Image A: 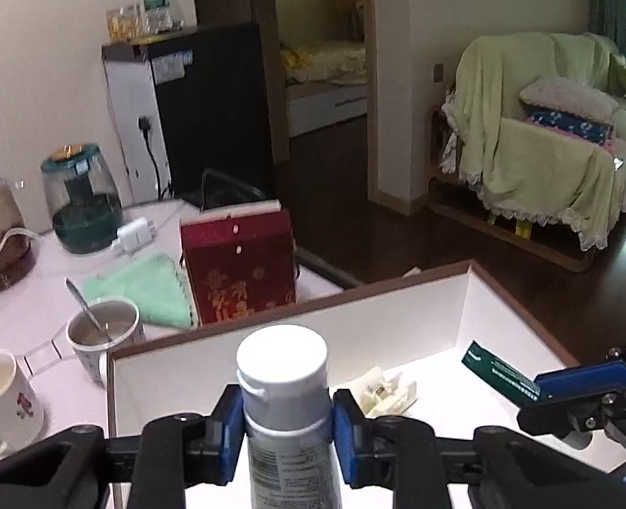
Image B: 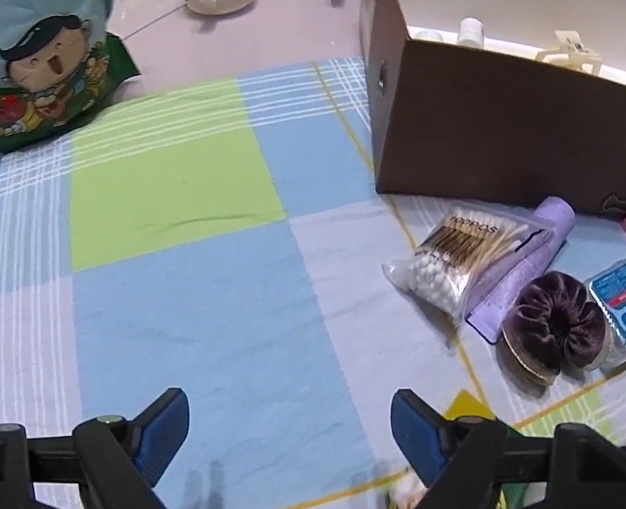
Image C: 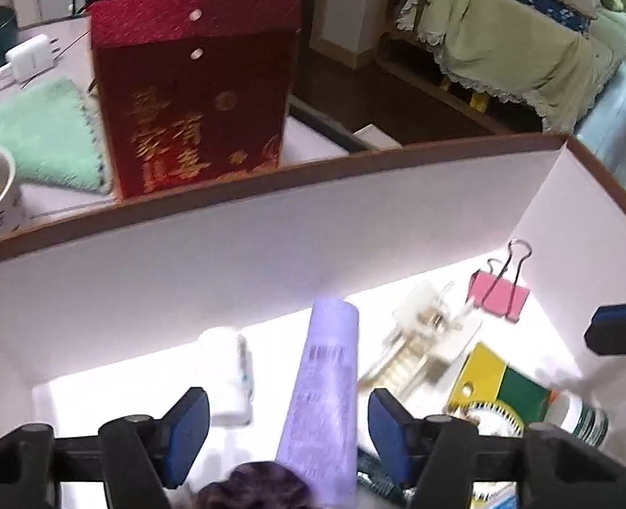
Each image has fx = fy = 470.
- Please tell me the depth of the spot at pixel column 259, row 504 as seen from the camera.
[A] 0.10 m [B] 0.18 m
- [B]
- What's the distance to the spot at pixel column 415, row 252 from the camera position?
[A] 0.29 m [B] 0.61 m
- [A]
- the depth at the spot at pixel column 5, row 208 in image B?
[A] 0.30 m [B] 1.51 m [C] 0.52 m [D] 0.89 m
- [A]
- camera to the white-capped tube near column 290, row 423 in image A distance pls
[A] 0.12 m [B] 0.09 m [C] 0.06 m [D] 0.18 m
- [A]
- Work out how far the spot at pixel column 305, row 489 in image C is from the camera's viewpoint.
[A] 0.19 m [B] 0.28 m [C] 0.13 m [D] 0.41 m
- [A]
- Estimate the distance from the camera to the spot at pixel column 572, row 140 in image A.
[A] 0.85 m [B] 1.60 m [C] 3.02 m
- [B]
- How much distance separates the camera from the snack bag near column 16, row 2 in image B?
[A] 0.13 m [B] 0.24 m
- [B]
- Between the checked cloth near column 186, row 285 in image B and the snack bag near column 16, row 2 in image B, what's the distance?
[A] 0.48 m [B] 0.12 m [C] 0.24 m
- [C]
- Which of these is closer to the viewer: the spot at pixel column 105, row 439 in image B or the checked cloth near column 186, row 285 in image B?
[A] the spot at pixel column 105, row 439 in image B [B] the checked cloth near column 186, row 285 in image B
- [A]
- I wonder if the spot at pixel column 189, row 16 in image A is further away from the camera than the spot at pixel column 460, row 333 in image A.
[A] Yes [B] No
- [A]
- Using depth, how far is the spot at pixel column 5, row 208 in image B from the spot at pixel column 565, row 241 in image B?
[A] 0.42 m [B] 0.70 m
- [A]
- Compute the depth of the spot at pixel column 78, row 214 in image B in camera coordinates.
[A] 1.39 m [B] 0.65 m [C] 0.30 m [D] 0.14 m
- [C]
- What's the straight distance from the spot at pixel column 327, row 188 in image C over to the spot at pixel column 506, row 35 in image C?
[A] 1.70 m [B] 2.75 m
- [A]
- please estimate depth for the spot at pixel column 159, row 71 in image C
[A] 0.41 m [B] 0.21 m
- [B]
